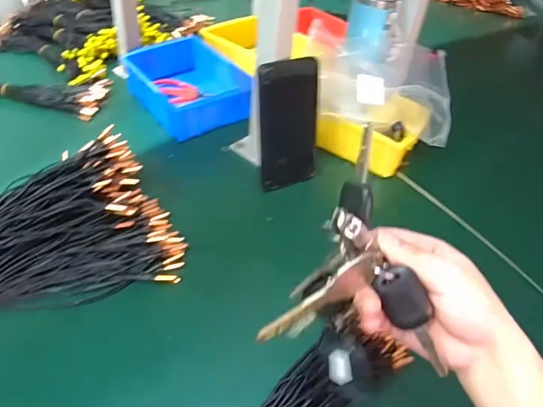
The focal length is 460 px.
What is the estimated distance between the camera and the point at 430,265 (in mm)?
268

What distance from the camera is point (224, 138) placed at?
65.1 cm

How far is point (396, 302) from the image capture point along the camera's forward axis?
0.889 ft

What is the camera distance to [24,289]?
0.448 meters

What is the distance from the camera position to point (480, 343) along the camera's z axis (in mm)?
262

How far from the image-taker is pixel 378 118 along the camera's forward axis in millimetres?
630

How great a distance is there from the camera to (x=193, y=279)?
0.478 m
